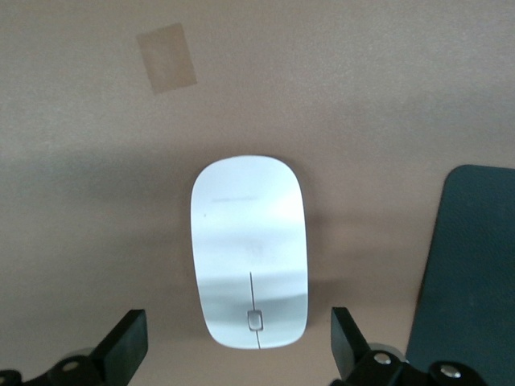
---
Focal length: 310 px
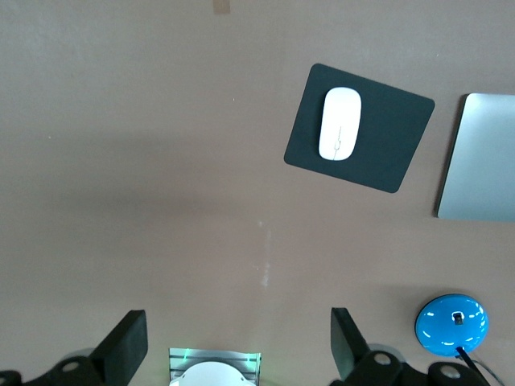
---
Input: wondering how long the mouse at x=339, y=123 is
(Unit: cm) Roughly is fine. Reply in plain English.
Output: It's 11 centimeters long.
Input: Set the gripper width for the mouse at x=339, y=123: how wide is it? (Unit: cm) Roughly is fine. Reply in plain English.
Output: Maybe 6 centimeters.
